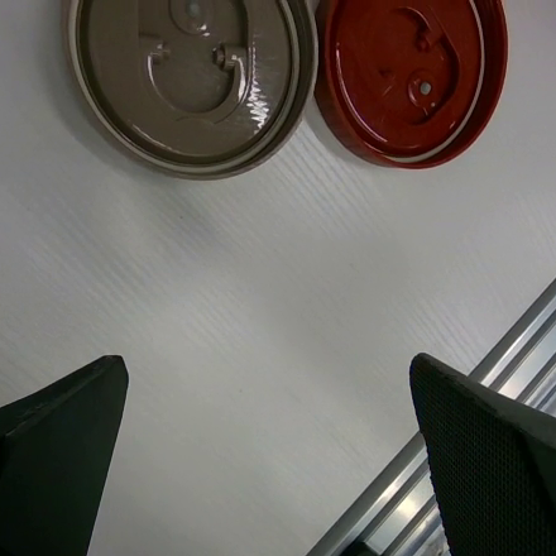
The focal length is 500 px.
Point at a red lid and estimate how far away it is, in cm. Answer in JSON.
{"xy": [410, 87], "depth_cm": 27.3}
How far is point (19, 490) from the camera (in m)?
0.088
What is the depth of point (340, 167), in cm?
27.6
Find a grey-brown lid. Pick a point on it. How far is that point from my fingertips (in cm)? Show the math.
Where the fingertips would meet: at (263, 367), depth ≈ 14.9 cm
Grey-brown lid: at (199, 85), depth ≈ 23.3 cm
Ahead = object depth - fingertip depth = 23.3 - 14.9 = 8.4 cm
Right of the fingertips ≈ -3.0 cm
Down from the fingertips ≈ -12.3 cm
Straight-line distance = √(ahead² + right² + down²) = √(8.4² + (-3.0)² + (-12.3)²) = 15.2 cm
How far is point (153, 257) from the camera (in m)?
0.249
